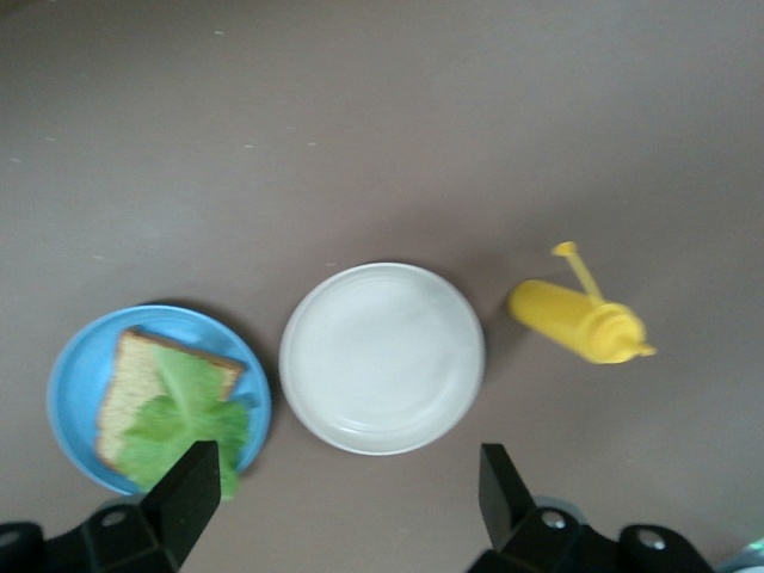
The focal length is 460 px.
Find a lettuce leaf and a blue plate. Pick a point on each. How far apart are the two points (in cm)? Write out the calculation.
Lettuce leaf: at (184, 417), depth ≈ 42.7 cm
Blue plate: at (80, 376), depth ≈ 44.3 cm
Offset across the image ≈ 11.4 cm
Depth offset = 44.3 - 42.7 = 1.6 cm
Distance = sqrt(offset across the image^2 + depth offset^2) = sqrt(11.4^2 + 1.6^2) = 11.5 cm
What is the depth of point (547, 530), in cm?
10.1
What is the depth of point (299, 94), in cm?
42.6
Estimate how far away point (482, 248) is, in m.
0.47
